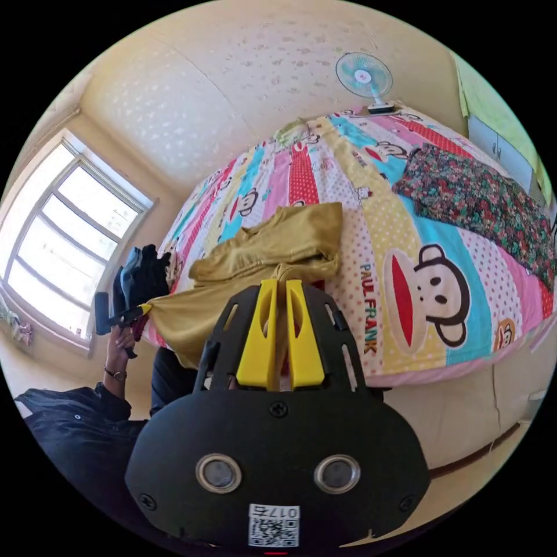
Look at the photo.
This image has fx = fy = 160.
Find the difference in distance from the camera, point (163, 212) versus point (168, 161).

Approximately 32.6 centimetres.

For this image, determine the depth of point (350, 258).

Approximately 35.9 centimetres.

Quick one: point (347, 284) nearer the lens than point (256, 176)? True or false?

True.

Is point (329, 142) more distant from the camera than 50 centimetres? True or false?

True.

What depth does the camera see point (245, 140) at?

Approximately 123.9 centimetres.

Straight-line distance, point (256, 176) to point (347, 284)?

Approximately 90.6 centimetres.

